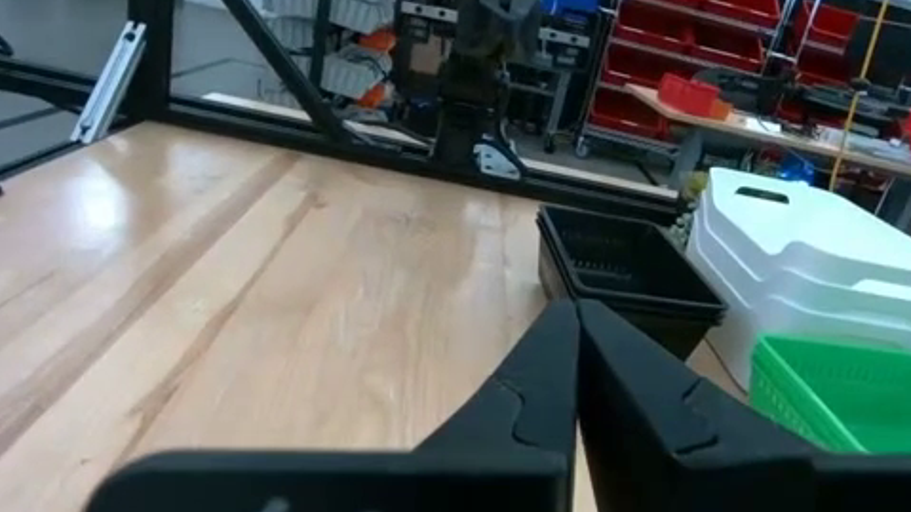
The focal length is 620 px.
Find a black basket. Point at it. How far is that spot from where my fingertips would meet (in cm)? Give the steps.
Where the fingertips would meet: at (571, 325), depth ≈ 10.9 cm
Black basket: at (613, 261), depth ≈ 54.7 cm
Ahead = object depth - fingertip depth = 54.7 - 10.9 = 43.8 cm
Right of the fingertips ≈ 8.0 cm
Down from the fingertips ≈ 1.8 cm
Total distance = sqrt(ahead^2 + right^2 + down^2) = sqrt(43.8^2 + 8.0^2 + 1.8^2) = 44.6 cm
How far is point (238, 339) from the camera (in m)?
0.365
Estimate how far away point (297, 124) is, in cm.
73.4
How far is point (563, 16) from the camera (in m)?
0.568
